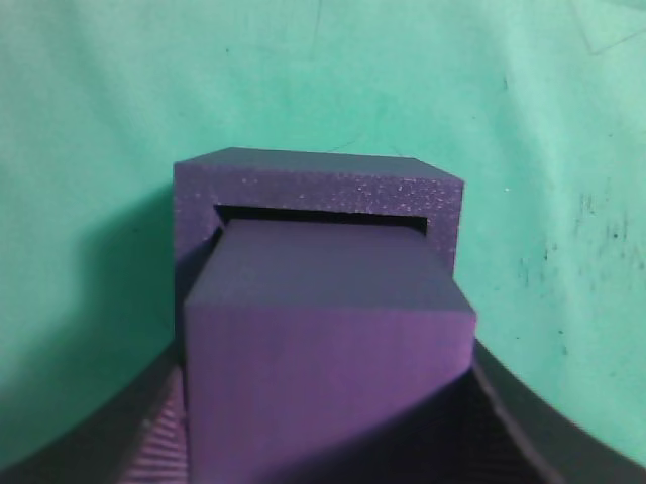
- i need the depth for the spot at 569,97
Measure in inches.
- Roughly 8.3 inches from the viewpoint.
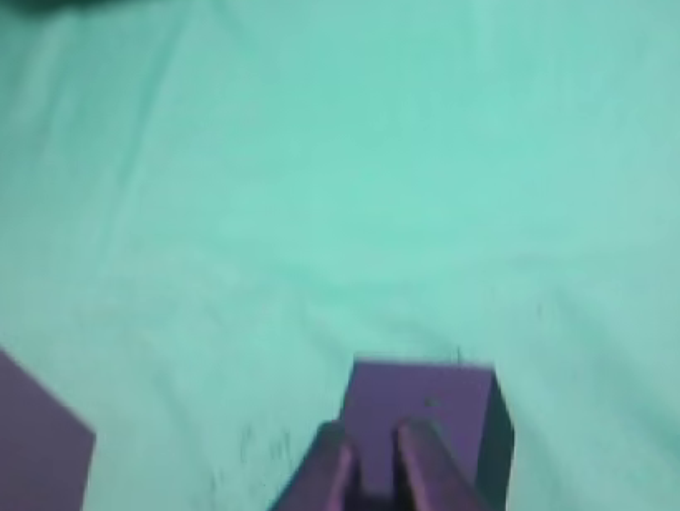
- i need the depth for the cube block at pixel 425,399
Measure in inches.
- Roughly 11.2 inches from the viewpoint.
